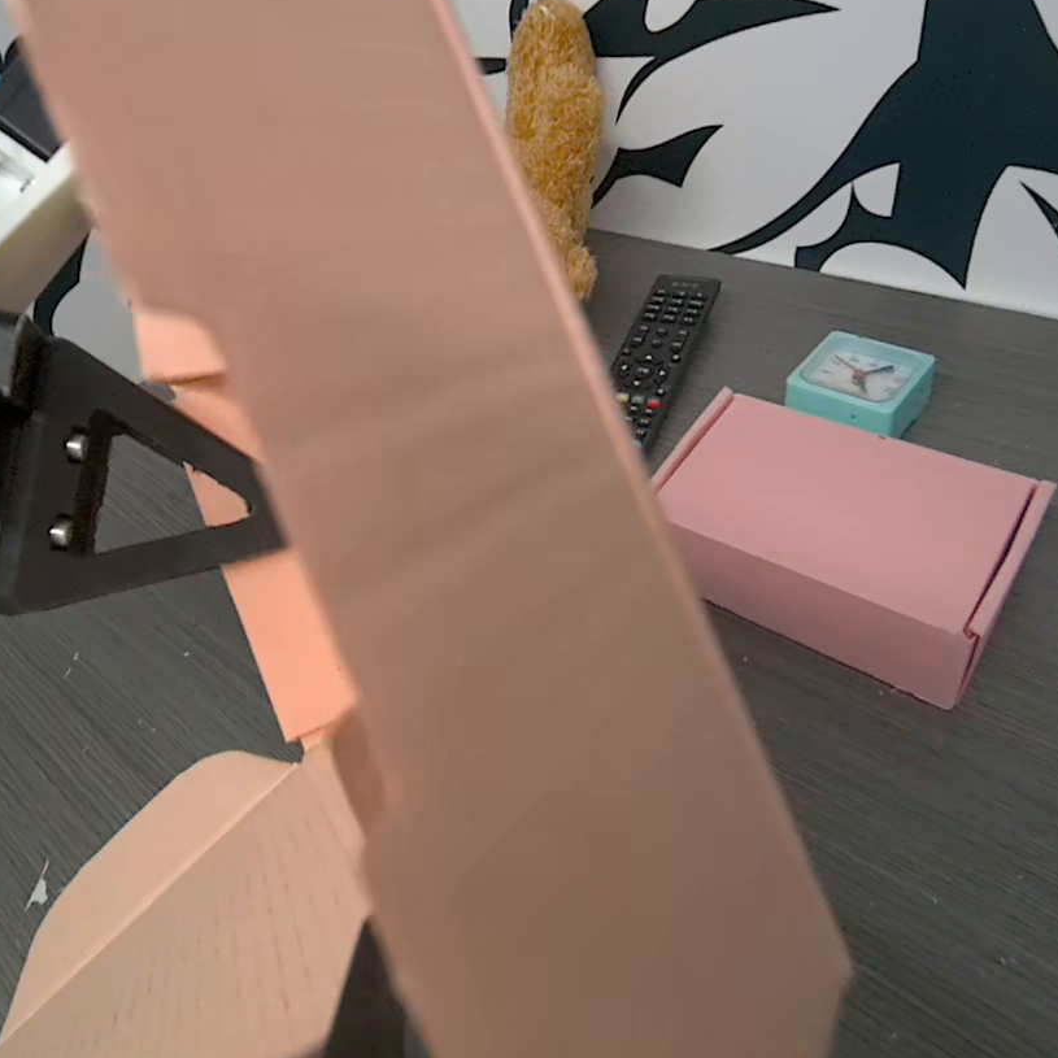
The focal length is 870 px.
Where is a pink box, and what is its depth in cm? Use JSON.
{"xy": [849, 536], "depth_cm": 39.0}
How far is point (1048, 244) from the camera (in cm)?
56.2
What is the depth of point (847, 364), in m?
0.507
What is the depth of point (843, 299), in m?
0.604
